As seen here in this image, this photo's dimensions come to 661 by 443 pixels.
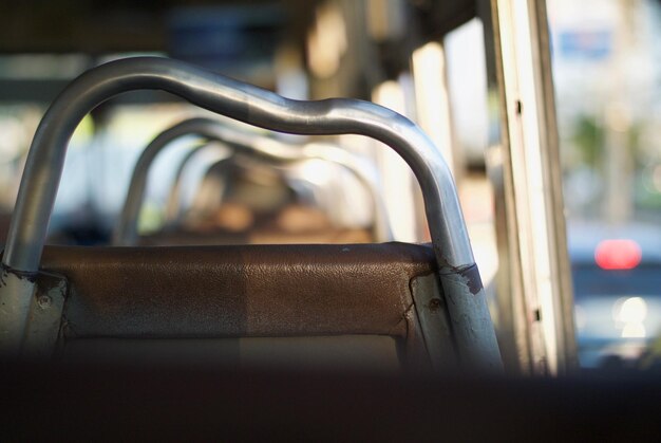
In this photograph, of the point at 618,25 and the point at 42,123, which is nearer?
the point at 42,123

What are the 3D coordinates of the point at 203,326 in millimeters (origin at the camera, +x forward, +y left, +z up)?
(1232, 158, -130)

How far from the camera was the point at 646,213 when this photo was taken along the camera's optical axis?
80.7 feet

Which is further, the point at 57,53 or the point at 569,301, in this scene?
the point at 57,53

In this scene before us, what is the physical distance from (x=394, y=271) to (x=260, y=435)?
62cm

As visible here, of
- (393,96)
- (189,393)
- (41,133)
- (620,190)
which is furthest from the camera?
(620,190)

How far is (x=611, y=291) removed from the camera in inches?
260

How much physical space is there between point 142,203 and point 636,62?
1990 cm

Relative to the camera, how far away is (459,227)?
48.1 inches

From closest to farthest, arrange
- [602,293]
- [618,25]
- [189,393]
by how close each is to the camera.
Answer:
[189,393]
[602,293]
[618,25]

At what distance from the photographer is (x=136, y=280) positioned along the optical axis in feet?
4.04

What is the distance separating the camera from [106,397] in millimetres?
651

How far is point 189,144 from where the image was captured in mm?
5305

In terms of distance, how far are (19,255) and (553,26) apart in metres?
1.68

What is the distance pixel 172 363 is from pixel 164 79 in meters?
0.54

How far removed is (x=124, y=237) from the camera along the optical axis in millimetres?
2578

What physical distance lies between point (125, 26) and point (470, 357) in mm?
11862

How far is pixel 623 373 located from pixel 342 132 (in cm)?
59

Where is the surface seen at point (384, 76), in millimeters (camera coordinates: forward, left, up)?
(4730, -260, 691)

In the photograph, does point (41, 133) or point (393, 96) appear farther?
point (393, 96)

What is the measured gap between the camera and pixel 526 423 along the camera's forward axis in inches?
24.7

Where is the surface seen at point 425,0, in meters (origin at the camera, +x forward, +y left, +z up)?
(3.30, -0.32, 0.74)

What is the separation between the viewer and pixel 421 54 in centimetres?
355
